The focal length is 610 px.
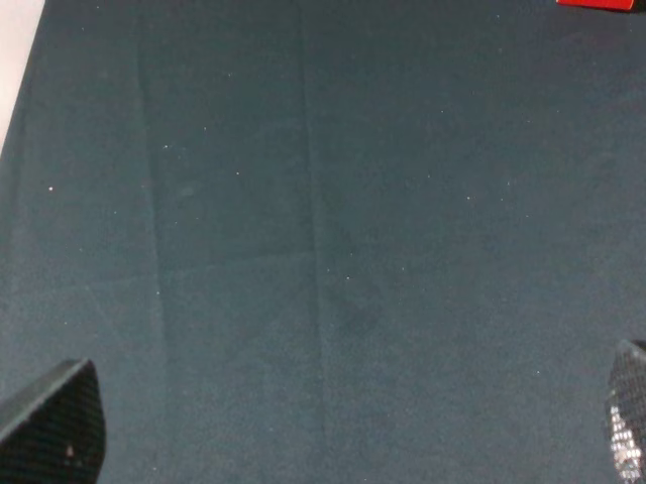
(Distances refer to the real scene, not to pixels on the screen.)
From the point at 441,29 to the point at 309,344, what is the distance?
0.265 meters

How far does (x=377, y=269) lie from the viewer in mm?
376

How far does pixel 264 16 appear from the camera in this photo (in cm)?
48.9

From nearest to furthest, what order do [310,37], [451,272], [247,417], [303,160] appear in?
1. [247,417]
2. [451,272]
3. [303,160]
4. [310,37]

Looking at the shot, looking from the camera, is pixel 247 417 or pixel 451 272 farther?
pixel 451 272

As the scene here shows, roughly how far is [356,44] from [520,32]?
4.76 inches

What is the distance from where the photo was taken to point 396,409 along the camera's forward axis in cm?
33.4

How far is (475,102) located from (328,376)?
22.1 cm

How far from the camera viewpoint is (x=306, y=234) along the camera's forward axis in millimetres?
391

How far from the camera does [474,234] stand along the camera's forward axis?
0.383 m

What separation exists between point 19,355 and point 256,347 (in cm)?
13.9

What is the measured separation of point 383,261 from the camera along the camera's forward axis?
378 millimetres

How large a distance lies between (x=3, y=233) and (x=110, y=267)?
0.080 metres

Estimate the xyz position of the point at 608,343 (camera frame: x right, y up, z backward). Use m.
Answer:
(0.156, -0.054, -0.345)

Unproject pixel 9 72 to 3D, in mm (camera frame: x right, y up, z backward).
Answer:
(-247, 134, -477)

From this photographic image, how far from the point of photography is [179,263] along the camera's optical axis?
386 millimetres

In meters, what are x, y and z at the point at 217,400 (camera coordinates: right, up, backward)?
(-0.062, -0.086, -0.341)

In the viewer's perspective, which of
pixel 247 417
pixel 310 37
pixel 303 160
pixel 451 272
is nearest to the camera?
pixel 247 417

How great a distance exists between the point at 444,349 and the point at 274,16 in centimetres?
29.9

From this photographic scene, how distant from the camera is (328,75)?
45.5 cm

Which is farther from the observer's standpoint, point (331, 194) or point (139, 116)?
point (139, 116)

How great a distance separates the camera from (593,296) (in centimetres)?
35.9

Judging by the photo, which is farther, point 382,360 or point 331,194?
point 331,194
